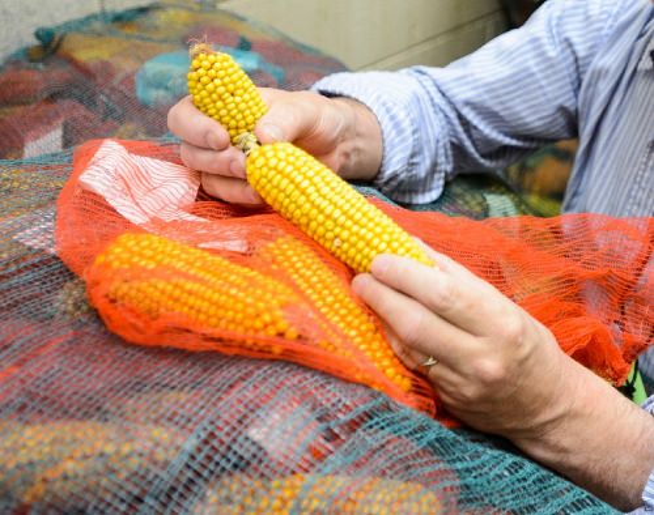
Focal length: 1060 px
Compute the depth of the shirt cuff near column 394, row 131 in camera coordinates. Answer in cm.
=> approx. 91.2cm
